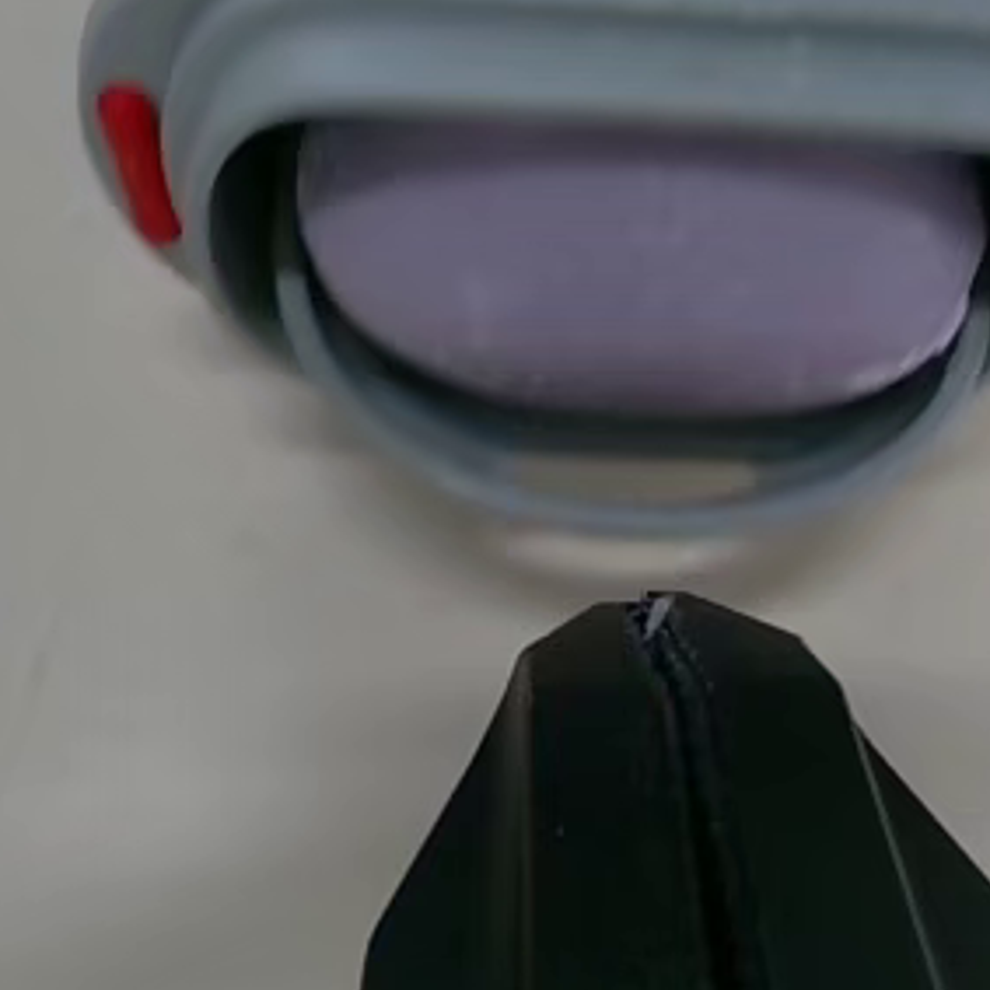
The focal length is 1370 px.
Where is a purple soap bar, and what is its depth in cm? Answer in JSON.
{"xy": [596, 271], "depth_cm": 9.8}
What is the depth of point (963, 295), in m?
0.10
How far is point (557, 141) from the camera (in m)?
0.09
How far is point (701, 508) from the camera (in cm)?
10.7
